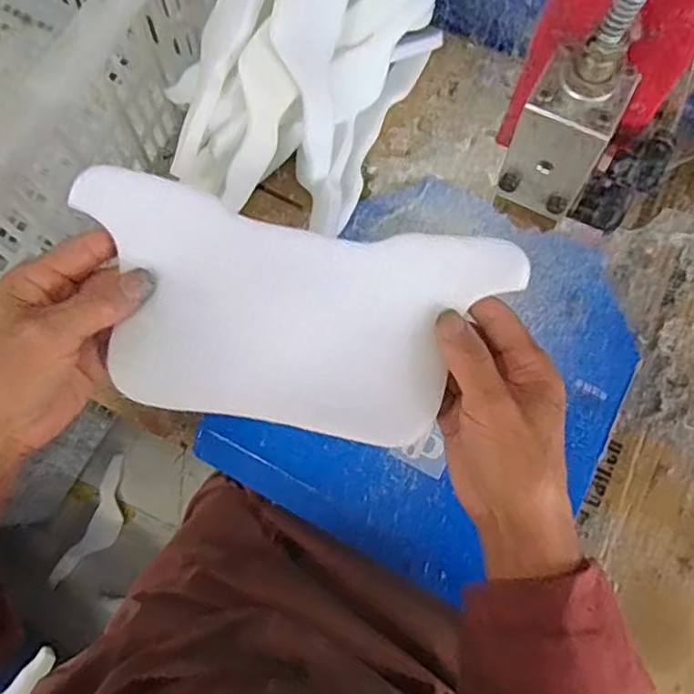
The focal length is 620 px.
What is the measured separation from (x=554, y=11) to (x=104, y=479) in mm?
1051

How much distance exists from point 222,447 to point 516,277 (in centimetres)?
27.7

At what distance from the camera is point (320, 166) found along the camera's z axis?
52.9 centimetres

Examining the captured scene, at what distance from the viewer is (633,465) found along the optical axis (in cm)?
50.1

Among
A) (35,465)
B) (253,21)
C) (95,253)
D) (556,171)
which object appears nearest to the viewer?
(556,171)

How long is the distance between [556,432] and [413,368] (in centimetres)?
8.4

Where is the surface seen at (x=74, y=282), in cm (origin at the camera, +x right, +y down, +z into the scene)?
(-15.3, -3.6, 34.9)

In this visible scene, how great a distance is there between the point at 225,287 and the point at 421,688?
1.204 ft

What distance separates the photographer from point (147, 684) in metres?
0.438

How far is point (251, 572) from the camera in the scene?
0.569 metres

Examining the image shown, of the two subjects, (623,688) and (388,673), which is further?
(388,673)

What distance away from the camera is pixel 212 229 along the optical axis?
356 millimetres

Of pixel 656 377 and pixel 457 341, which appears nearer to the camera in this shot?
pixel 457 341

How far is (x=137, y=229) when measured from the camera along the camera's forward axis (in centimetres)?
35.1

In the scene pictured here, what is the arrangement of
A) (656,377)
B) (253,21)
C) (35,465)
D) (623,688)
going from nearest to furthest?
(623,688)
(253,21)
(656,377)
(35,465)

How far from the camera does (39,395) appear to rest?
323mm

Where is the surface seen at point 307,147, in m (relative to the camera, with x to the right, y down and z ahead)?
(-0.033, -0.168, 0.522)

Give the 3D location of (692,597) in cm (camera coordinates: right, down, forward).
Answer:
(26.5, 19.2, 47.6)

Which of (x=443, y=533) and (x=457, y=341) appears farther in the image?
(x=443, y=533)

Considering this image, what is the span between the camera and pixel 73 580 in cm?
105.2

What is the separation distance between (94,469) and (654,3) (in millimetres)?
1112

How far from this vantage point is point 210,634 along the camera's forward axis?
49.5cm

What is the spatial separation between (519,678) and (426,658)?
21.1cm
